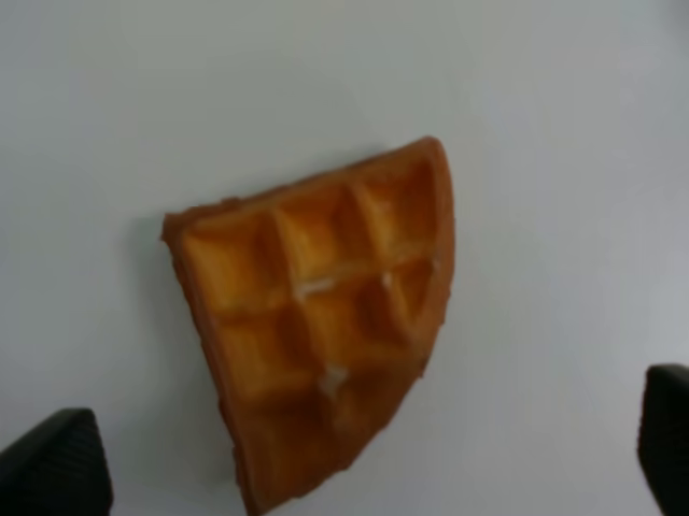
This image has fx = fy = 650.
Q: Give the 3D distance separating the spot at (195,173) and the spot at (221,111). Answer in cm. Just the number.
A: 2.4
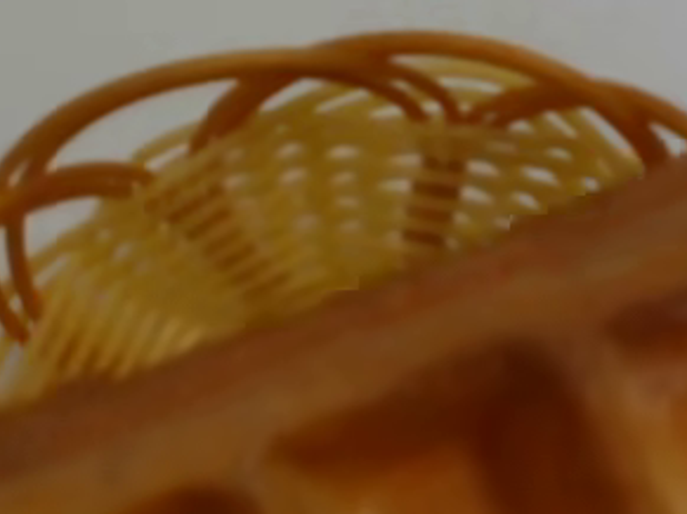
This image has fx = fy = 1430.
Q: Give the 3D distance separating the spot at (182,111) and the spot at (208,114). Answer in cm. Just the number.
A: 0.5
